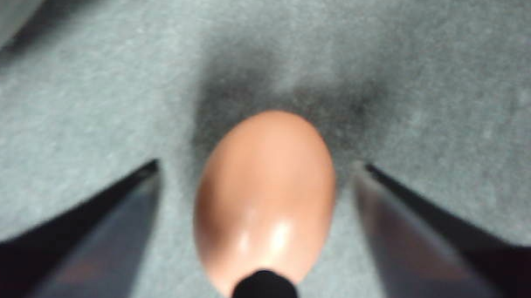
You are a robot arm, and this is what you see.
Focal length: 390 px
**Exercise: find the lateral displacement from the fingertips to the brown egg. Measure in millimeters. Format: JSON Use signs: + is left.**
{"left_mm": -2}

